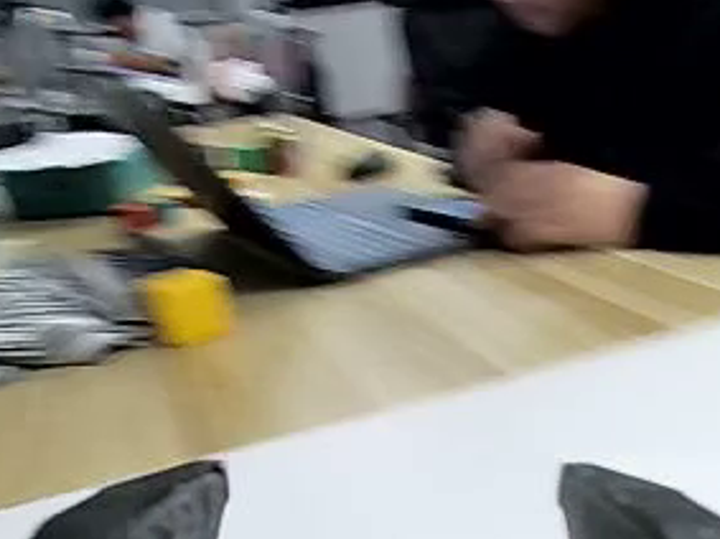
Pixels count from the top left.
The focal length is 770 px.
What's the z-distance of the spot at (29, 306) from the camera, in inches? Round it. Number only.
25
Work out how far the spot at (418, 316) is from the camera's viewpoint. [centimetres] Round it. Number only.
57
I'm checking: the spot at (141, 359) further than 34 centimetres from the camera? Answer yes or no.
Yes
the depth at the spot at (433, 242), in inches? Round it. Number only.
29
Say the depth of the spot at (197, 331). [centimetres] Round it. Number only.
58
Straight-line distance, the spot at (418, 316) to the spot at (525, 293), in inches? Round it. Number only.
3
